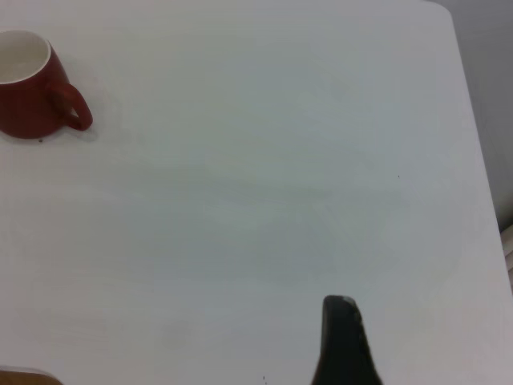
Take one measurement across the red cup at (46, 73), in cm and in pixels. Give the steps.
Actual size ≈ 10.2 cm
Edge pixels: (46, 39), (46, 135)
Size in pixels = 135 - 39 = 96 px
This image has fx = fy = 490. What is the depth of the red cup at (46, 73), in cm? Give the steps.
Distance from the camera = focal length * actual size / size in pixels = 490 * 10.2 / 96 = 52.1 cm
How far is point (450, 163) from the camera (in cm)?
57.7
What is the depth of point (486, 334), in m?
0.474
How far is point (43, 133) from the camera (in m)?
0.543
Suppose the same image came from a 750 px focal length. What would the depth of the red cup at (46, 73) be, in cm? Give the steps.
Distance from the camera = focal length * actual size / size in pixels = 750 * 10.2 / 96 = 79.7 cm
